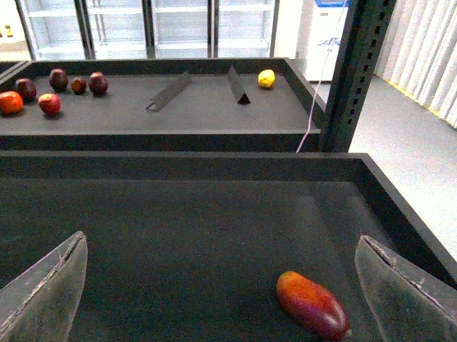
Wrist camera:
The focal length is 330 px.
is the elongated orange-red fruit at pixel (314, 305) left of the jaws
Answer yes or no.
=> no
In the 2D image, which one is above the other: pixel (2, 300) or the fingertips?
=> the fingertips
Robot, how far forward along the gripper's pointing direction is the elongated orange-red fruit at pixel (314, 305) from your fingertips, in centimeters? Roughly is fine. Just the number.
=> 24
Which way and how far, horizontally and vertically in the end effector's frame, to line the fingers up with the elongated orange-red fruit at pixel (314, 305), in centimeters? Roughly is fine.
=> right 17, then down 34
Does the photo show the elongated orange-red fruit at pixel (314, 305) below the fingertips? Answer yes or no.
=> yes
